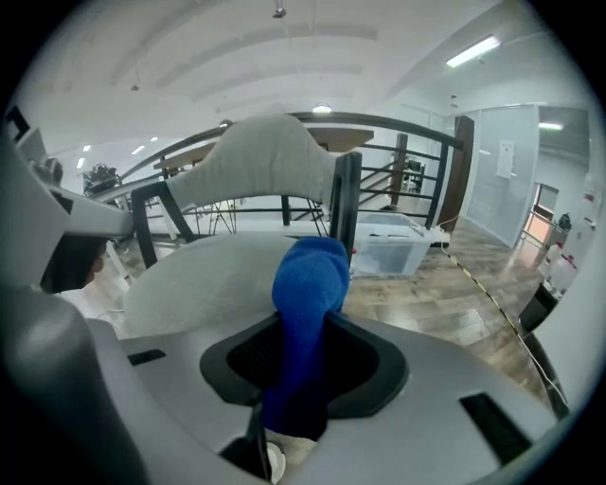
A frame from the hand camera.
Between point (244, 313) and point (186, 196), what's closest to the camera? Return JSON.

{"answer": "point (244, 313)"}

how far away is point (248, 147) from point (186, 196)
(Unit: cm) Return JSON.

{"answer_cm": 25.1}

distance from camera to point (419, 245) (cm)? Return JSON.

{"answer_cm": 75.0}

